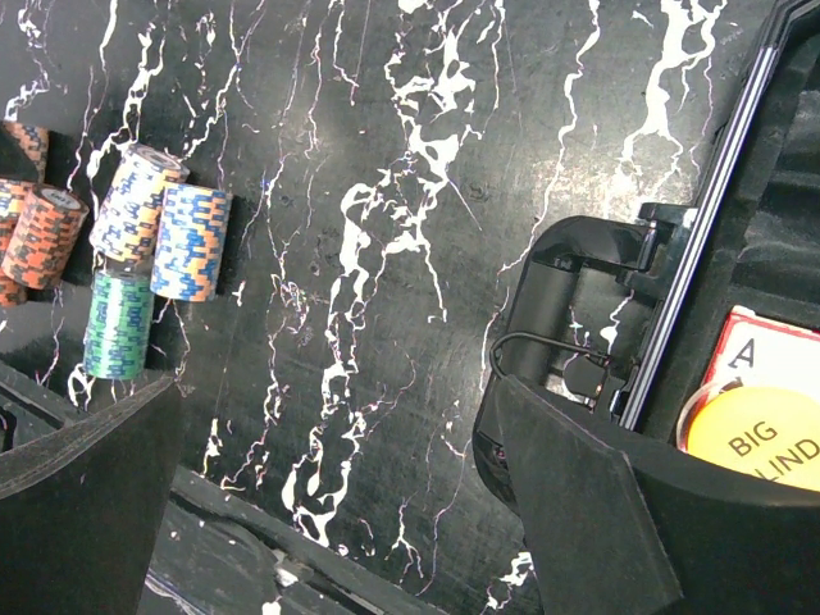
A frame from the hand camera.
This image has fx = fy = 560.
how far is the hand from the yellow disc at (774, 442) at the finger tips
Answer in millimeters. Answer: 166 millimeters
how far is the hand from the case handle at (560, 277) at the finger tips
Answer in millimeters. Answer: 143 millimeters
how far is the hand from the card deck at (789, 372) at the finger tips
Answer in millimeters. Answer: 176 millimeters
